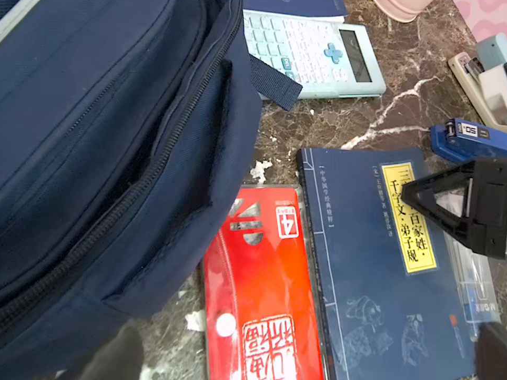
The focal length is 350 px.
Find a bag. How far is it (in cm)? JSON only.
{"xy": [39, 111], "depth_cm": 16.2}
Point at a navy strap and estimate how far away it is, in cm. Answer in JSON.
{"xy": [271, 82], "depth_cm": 28.9}
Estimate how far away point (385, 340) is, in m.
0.272
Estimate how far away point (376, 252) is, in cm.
29.6
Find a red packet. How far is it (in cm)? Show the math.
Location: (267, 376)
Opposite edges: (207, 324), (316, 319)
Size in pixels = √((316 - 207)² + (324 - 319)²) = 109 px
Real size ≈ 7.7 cm
Distance = focal length · real size / size in pixels = 350 · 7.7 / 109 = 24.7 cm
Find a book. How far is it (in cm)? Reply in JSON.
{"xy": [393, 323], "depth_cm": 28.0}
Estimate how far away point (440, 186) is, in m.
0.303
